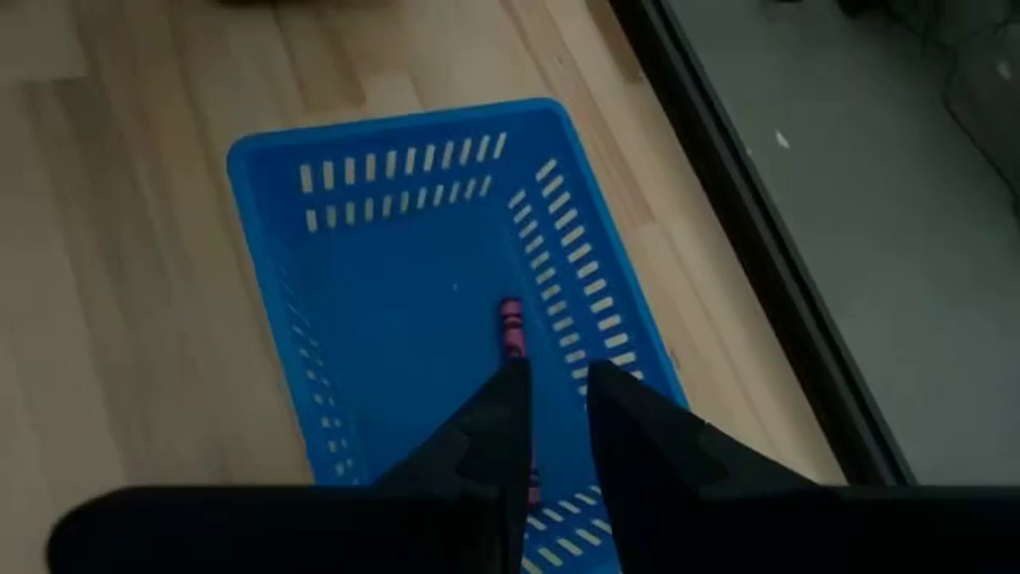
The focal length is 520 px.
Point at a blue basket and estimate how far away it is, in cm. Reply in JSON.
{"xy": [399, 303], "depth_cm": 20.5}
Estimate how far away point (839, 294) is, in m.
1.456
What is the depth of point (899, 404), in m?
1.413
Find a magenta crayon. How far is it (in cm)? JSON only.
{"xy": [510, 326], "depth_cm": 21.0}
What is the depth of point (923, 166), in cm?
175.4
